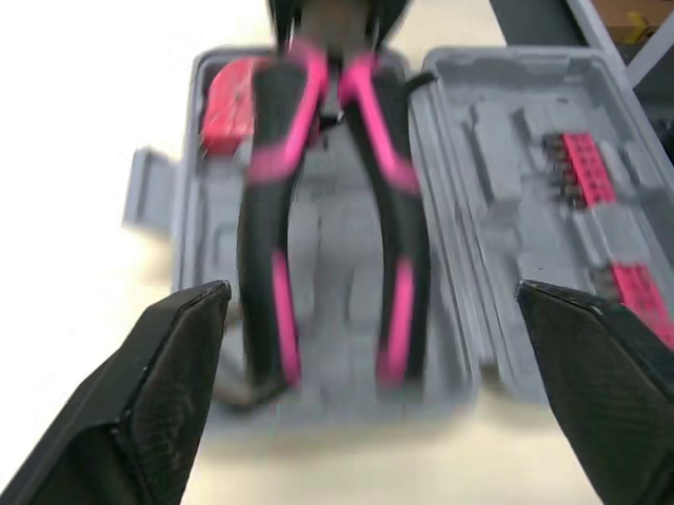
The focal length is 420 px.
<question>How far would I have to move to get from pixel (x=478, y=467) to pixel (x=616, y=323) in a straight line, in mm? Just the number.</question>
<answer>123</answer>
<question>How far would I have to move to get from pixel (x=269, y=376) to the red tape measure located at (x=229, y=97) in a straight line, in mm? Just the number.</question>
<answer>163</answer>
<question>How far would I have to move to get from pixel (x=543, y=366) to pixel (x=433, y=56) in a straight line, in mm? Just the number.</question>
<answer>200</answer>
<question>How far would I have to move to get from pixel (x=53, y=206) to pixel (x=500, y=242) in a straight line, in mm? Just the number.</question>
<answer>223</answer>
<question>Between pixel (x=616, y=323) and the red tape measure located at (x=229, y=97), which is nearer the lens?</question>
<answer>pixel (x=616, y=323)</answer>
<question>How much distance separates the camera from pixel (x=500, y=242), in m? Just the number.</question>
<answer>0.207</answer>
